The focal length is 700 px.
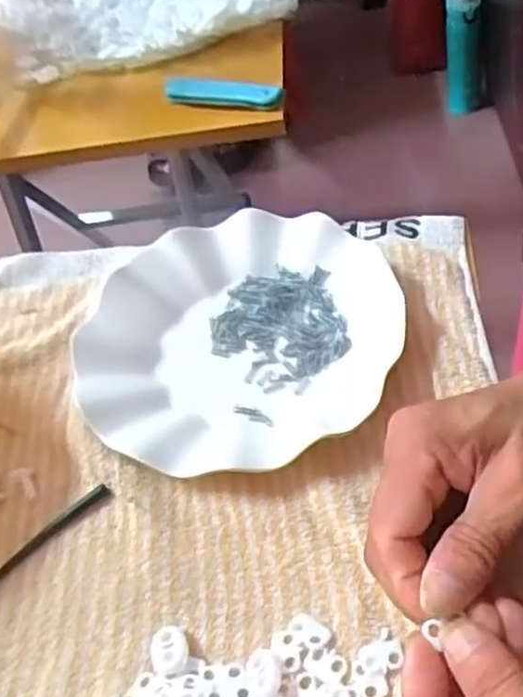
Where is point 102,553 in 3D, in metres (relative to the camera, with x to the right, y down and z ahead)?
(-0.075, 0.102, 0.360)

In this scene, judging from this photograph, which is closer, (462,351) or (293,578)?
(293,578)

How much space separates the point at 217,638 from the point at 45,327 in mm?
242

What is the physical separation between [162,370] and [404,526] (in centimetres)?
20.4

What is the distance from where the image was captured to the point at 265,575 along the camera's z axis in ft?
1.084

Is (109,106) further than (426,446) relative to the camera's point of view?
Yes

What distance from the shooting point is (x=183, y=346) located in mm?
431

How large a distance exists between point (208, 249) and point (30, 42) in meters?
0.342

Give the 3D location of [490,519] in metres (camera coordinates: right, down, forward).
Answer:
(0.086, 0.064, 0.246)

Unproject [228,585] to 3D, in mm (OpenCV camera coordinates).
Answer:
(-14, 112, 332)

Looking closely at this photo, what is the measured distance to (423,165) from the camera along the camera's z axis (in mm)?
1385

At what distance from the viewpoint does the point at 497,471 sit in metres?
0.250

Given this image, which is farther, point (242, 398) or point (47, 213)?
point (47, 213)

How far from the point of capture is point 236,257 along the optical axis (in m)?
0.456

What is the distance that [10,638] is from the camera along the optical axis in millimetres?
345

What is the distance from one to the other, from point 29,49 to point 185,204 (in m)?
0.566

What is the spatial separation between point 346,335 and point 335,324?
0.014m

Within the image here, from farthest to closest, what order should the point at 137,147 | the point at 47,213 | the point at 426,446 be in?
the point at 47,213 → the point at 137,147 → the point at 426,446

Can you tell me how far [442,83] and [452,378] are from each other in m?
1.272

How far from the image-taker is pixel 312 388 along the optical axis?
1.263ft

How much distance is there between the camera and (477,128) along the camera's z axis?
135.8 cm

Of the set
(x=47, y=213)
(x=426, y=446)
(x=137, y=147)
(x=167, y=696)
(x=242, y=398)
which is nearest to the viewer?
(x=426, y=446)

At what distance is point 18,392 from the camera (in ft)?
1.450
